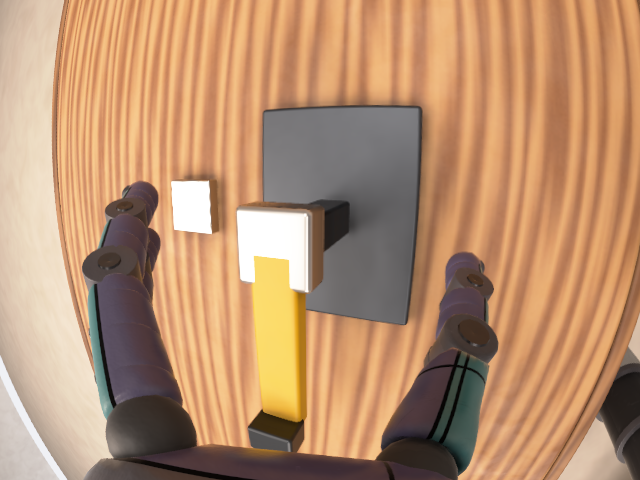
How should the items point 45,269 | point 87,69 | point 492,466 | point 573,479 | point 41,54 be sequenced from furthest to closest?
point 45,269, point 41,54, point 573,479, point 87,69, point 492,466

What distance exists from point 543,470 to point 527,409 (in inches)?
5.10

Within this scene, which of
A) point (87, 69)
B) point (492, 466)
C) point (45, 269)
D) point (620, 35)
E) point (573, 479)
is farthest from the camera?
point (45, 269)

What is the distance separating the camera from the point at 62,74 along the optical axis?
428 millimetres

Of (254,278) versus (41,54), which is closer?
(254,278)

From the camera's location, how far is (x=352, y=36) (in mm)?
268

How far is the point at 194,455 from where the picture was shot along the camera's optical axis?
3.0 cm

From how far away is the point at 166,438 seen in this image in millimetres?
32

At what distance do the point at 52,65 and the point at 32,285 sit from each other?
2155 millimetres

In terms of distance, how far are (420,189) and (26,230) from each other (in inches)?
137.63

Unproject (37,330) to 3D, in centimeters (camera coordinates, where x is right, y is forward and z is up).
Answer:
(-322.7, 273.8, -103.4)

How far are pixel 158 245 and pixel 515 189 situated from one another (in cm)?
27.3

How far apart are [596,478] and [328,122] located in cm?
217.8

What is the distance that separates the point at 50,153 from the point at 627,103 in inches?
113.49

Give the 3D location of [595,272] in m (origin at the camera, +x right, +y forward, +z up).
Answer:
(0.258, 0.236, -0.030)

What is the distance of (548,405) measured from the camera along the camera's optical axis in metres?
0.277

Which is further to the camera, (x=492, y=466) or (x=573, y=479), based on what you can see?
(x=573, y=479)

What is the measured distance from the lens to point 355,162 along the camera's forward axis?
281 millimetres

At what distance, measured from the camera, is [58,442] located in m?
4.128

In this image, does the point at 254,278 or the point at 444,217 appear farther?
the point at 444,217

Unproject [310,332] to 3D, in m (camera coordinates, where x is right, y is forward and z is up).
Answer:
(-0.010, 0.356, -0.102)

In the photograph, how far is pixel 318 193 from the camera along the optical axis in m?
0.300

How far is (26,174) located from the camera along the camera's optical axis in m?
2.093
